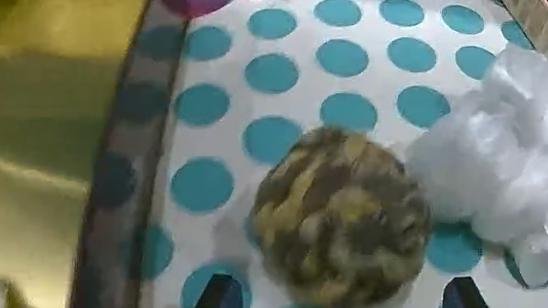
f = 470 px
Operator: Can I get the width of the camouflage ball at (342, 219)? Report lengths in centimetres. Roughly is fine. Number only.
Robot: 5
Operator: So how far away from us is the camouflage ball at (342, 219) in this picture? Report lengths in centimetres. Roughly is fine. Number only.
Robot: 12
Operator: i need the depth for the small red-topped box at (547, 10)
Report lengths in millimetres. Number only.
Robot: 220
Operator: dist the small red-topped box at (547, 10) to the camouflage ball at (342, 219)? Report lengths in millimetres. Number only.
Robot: 172
